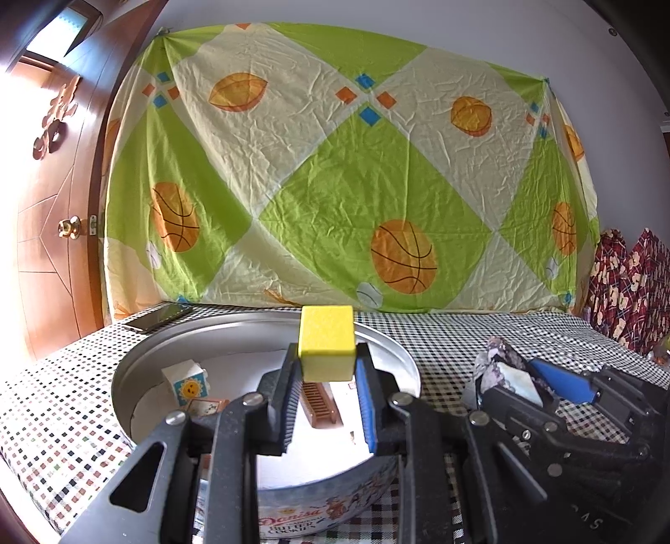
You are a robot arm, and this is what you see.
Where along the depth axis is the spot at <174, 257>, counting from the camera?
49.5 centimeters, roughly.
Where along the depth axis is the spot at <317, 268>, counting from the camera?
54.0 centimeters, roughly.
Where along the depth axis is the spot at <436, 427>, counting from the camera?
6.3 centimeters, roughly.
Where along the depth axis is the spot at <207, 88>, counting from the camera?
42.1 centimeters, roughly.
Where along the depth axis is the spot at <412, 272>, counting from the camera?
53.1 centimeters, roughly.
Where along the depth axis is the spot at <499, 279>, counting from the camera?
53.8 centimeters, roughly.
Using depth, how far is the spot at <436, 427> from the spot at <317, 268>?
Best guess: 48.6 centimeters.
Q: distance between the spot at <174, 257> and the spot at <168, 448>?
Just about 54.4 centimeters.
